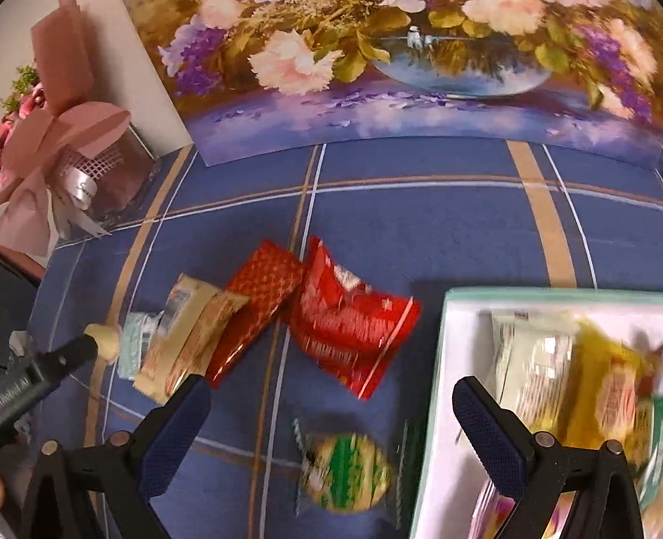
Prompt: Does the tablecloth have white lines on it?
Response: Yes, it does

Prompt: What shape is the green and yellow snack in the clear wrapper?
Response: Round

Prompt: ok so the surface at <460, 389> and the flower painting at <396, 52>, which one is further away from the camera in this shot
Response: flower painting at <396, 52>

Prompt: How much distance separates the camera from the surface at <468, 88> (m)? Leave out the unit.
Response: 0.210

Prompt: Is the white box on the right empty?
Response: No, it has several wrapped packets in it.

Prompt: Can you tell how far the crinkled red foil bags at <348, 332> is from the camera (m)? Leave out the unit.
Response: 0.146

